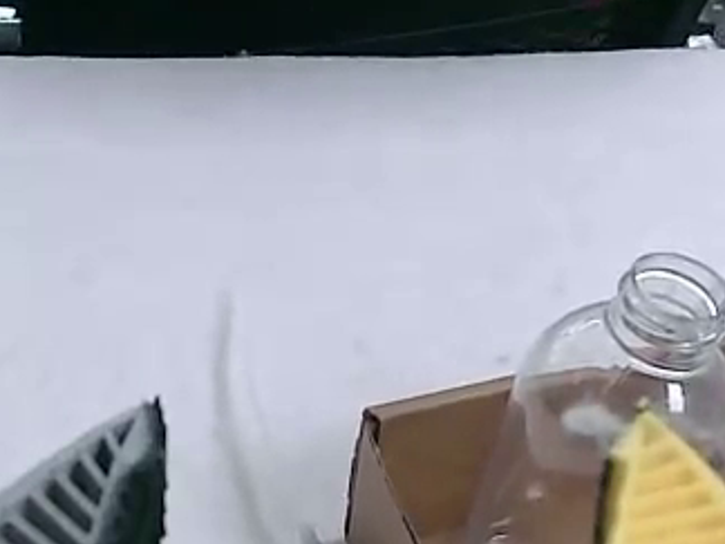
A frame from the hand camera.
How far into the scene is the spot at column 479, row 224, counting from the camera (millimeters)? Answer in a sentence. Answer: The distance from the camera to the spot at column 479, row 224 is 348 millimeters.
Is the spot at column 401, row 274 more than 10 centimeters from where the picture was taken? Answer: Yep
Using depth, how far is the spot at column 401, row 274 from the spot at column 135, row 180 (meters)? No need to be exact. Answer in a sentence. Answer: The actual distance between the spot at column 401, row 274 and the spot at column 135, row 180 is close to 0.10 meters.
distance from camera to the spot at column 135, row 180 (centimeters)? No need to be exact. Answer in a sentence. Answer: In this image, the depth of the spot at column 135, row 180 is roughly 35 centimeters.
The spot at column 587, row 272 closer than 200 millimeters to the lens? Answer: Nope
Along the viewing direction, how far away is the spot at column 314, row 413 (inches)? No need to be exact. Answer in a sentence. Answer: The spot at column 314, row 413 sits 11 inches from the camera.
